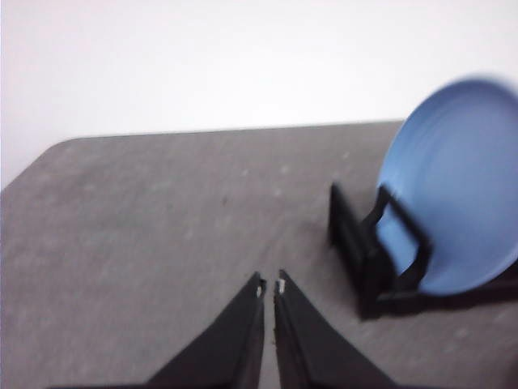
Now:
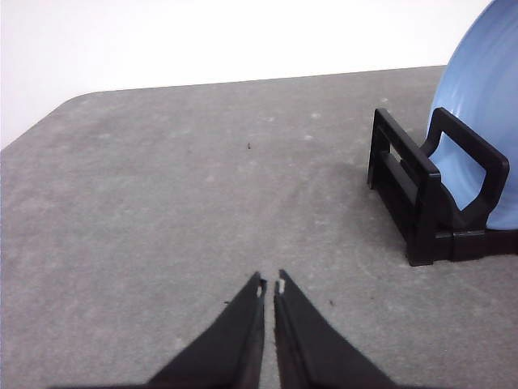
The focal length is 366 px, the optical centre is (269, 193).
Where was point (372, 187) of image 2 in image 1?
[330, 246]
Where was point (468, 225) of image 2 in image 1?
[405, 288]
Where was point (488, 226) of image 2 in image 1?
[420, 288]
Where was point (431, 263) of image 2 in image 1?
[377, 319]
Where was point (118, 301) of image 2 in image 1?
[109, 358]
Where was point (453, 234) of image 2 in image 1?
[393, 295]
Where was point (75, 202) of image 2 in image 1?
[65, 258]
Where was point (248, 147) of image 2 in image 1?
[224, 201]
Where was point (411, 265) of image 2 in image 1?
[361, 320]
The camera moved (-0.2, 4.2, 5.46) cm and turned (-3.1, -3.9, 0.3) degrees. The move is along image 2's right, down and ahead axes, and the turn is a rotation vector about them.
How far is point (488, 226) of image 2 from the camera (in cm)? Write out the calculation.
In image 1: (420, 288)
Lens distortion: small
Without the rotation = (420, 288) rotated by (3.1, 3.9, -0.3) degrees = (448, 269)
Parallax in y = 269 - 226 = 43 px
Pixels from centre = 269 - 193 = 76 px
Depth = (focal length × move down - pixels from centre × move ahead) / parallax = (366 × 4.2 - 76 × 5.46) / 43 = (1537.2 - 414.96) / 43 = 1122.24 / 43 = 26.1 cm
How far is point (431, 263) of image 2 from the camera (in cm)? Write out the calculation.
In image 1: (377, 319)
Lens distortion: small
Without the rotation = (377, 319) rotated by (3.1, 3.9, -0.3) degrees = (403, 299)
Parallax in y = 299 - 263 = 36 px
Pixels from centre = 299 - 193 = 106 px
Depth = (focal length × move down - pixels from centre × move ahead) / parallax = (366 × 4.2 - 106 × 5.46) / 36 = (1537.2 - 578.76) / 36 = 958.44 / 36 = 26.6 cm
